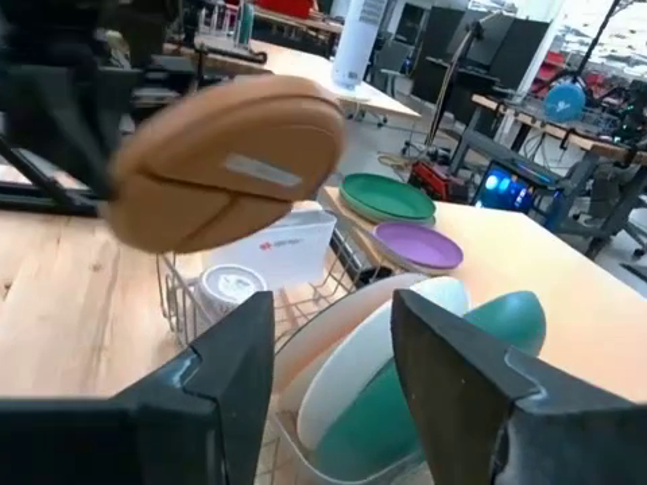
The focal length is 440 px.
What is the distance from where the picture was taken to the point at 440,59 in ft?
12.21

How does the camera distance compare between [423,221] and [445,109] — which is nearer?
[423,221]

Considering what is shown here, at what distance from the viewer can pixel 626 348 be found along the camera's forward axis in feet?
2.82

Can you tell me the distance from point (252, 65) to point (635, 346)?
1.90m

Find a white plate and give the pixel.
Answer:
(359, 357)

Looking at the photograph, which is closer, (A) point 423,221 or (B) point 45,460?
(B) point 45,460

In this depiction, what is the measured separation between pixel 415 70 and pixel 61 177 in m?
3.64

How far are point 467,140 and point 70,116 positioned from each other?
11.225 feet

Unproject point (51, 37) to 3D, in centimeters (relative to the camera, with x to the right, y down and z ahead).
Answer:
(-15.5, -11.8, 23.9)

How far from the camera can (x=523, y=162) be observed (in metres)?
2.94

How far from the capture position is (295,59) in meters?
2.73

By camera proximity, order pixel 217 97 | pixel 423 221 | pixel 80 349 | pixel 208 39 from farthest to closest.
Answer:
pixel 208 39, pixel 423 221, pixel 80 349, pixel 217 97

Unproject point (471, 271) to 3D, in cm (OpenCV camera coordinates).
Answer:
(31.5, 6.2, 97.2)

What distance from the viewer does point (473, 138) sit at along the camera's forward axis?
3297mm

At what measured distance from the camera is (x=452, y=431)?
77mm

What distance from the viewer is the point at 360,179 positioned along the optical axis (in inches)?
46.95

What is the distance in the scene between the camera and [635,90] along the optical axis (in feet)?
9.47

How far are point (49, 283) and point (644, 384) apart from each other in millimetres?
952
